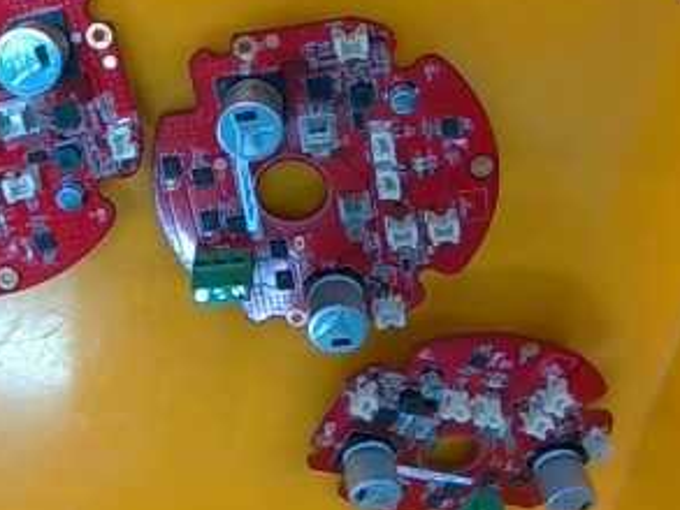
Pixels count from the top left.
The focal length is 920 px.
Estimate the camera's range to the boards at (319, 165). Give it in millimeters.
242
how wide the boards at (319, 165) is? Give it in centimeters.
9
